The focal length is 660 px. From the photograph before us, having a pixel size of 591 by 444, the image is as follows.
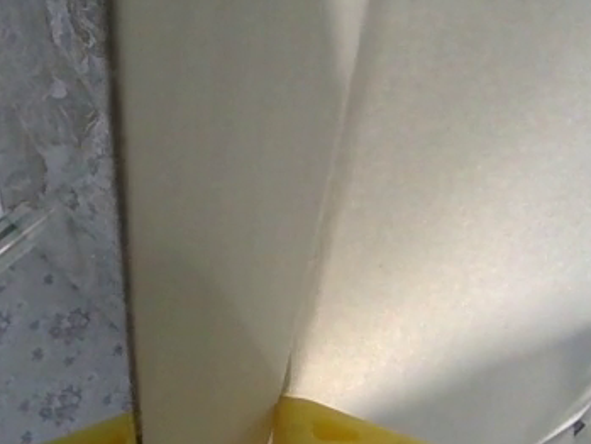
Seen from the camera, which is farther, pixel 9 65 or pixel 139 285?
pixel 9 65

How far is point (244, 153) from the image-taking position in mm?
75

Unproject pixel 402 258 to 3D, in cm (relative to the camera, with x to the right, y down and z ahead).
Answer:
(1.9, 0.6, 12.5)

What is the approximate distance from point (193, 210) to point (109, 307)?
64.3cm

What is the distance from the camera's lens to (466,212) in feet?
0.43

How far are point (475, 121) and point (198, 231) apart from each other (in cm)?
6.3

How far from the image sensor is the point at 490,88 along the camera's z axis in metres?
0.11

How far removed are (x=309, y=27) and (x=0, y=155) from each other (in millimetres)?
584

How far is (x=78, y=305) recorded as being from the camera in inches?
29.00

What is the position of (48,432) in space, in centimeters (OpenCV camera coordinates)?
(-25.6, 21.9, 66.9)

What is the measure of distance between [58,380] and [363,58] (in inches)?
26.96

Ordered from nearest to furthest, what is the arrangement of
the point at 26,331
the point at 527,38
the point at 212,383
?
the point at 212,383
the point at 527,38
the point at 26,331

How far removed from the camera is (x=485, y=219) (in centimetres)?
13.5

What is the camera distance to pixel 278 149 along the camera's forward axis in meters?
0.08

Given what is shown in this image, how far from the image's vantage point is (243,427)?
0.09 m

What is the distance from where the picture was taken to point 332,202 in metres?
0.10

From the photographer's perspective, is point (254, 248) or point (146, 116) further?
point (254, 248)

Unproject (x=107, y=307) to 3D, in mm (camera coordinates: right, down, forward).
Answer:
(-198, 90, 684)

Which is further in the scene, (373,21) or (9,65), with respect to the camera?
(9,65)

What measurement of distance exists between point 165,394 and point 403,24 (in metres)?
0.06

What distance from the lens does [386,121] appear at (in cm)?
10.3

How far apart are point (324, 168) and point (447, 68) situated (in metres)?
0.03

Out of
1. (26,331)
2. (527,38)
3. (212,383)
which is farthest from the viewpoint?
(26,331)
